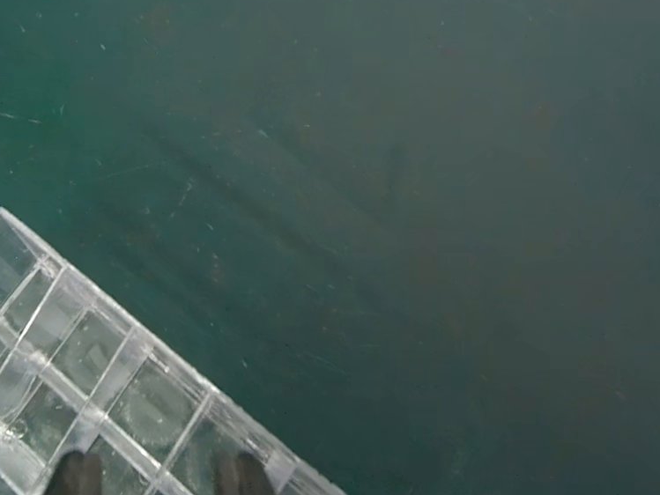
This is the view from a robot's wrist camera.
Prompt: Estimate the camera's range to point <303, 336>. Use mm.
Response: 234 millimeters.

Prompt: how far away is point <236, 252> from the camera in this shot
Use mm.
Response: 236 millimeters.

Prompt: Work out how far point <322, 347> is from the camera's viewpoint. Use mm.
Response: 234 millimeters.

